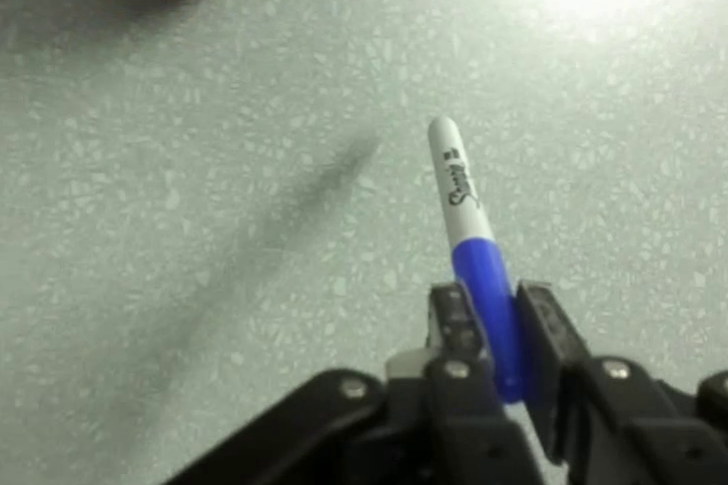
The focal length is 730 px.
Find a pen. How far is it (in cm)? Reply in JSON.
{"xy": [481, 263], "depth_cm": 17.2}
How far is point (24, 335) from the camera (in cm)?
28.4
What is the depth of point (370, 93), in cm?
28.9
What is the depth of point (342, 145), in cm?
29.1
